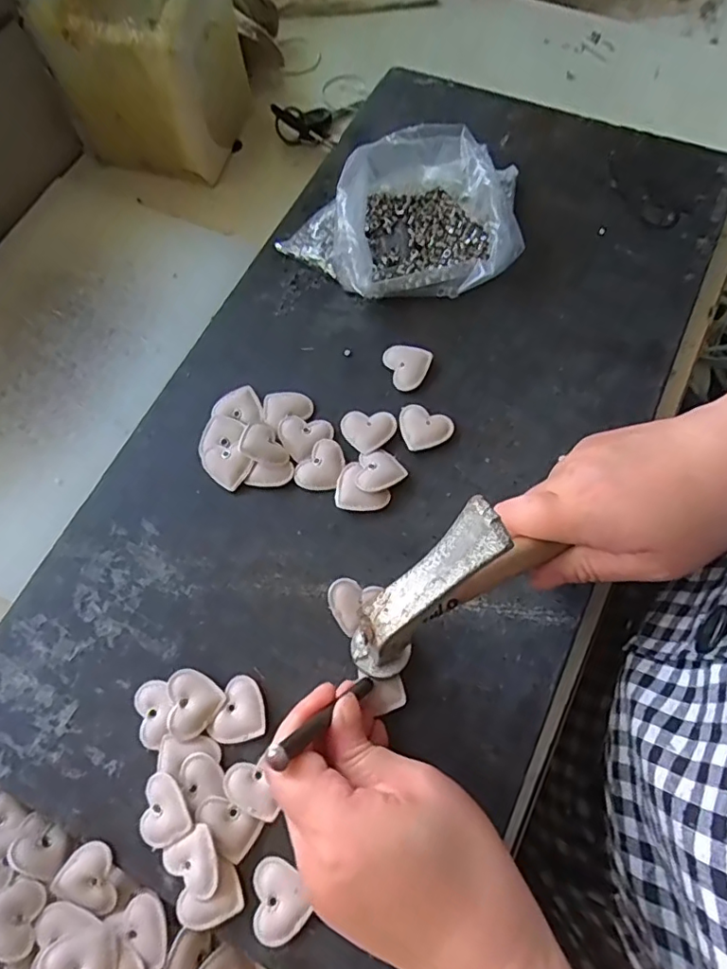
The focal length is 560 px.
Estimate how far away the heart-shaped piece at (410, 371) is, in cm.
36.9
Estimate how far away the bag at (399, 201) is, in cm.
38.9
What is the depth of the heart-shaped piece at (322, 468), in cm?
34.6
